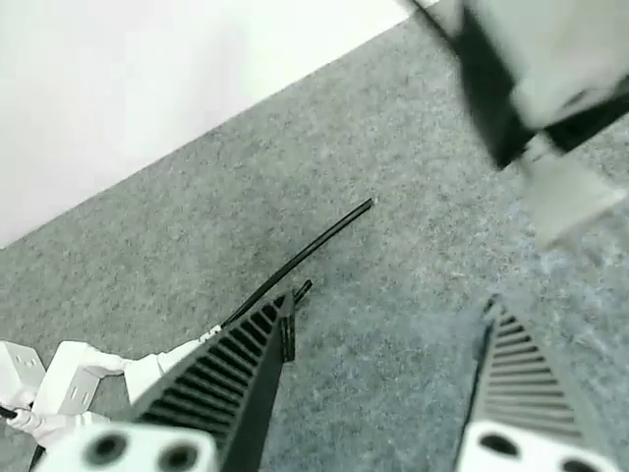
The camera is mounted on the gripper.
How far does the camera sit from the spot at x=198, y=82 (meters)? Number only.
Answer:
0.411
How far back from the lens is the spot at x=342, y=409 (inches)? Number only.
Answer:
8.9
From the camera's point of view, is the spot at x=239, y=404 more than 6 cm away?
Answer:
Yep
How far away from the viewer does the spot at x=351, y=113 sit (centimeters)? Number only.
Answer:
36.8
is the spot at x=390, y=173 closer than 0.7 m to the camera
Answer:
Yep
